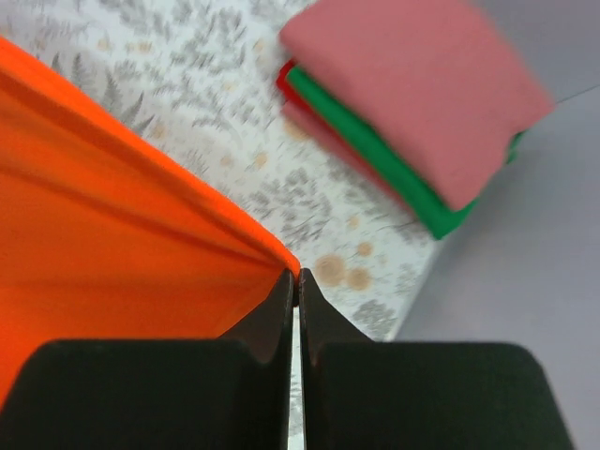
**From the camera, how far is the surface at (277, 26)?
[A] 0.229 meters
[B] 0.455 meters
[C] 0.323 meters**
B

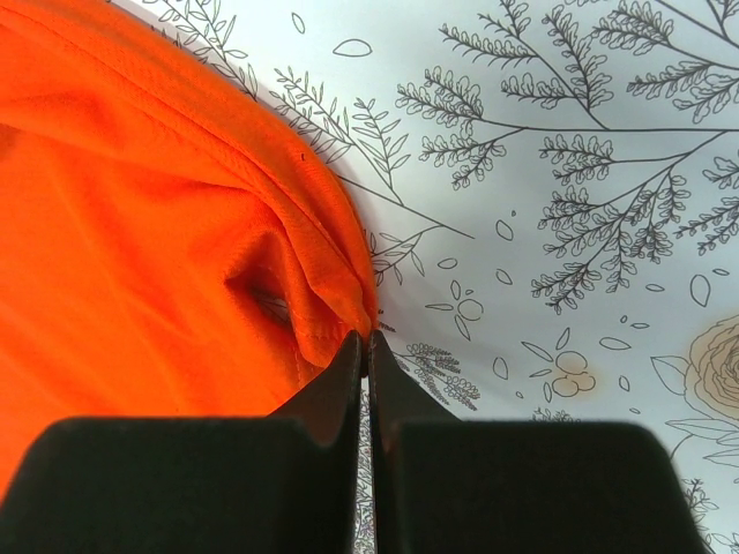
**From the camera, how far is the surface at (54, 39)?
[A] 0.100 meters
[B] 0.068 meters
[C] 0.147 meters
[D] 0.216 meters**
C

